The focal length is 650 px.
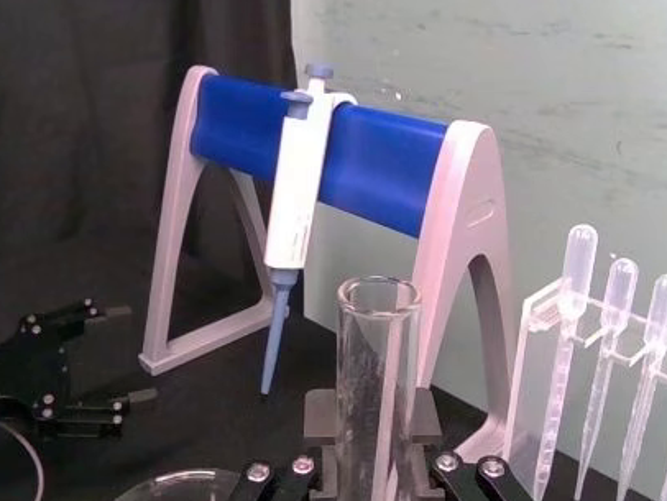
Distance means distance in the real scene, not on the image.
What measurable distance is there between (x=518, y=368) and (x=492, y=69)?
1.669 feet

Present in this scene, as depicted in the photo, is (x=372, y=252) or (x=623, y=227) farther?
(x=372, y=252)

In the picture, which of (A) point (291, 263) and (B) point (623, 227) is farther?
(B) point (623, 227)

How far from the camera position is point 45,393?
16.31 inches

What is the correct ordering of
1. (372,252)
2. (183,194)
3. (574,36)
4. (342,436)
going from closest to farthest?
(342,436), (183,194), (574,36), (372,252)

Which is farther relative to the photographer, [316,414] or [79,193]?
[79,193]

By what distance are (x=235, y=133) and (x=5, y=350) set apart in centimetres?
22.7

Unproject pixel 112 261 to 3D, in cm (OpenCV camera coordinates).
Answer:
(-27.8, 1.4, 81.1)

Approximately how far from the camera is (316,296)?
1153mm

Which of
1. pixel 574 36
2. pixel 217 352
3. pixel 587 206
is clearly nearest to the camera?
pixel 217 352

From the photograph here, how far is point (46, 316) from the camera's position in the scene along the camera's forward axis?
1.517 feet

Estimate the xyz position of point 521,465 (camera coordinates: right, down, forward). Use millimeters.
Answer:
(117, 134, 414)

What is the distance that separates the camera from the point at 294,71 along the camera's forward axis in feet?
3.178

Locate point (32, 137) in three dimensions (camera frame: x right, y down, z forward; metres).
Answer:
(-0.381, -0.143, 0.800)

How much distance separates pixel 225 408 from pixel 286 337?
0.121 metres

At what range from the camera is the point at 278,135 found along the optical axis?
47.3 centimetres

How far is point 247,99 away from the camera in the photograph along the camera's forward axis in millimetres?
496

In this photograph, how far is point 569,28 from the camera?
0.704 meters

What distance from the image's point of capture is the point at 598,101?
709mm

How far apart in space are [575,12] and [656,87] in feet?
0.389

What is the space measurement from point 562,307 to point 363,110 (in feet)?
0.568

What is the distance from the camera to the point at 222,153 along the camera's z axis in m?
0.523

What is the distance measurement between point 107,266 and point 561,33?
0.604m
